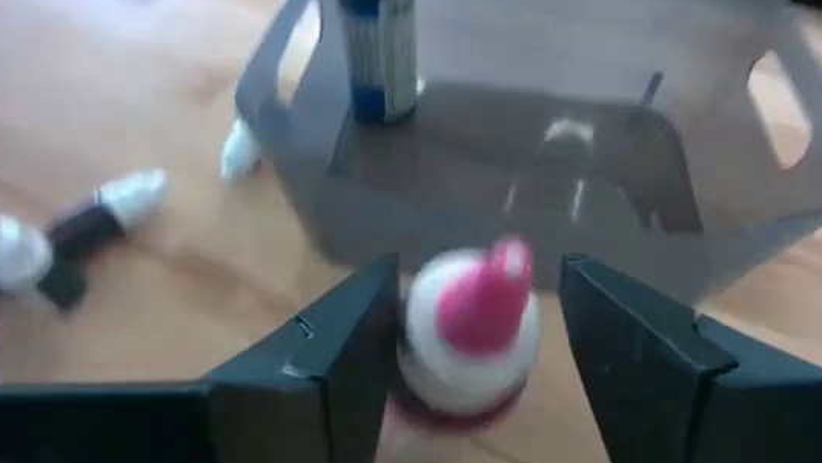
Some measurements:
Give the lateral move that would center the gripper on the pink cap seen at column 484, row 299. Left by 4 millimeters
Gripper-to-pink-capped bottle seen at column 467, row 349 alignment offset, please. Left by 6 millimeters, down by 1 millimeter
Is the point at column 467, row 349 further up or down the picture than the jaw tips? Down
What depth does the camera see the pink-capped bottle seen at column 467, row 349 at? 89 millimeters
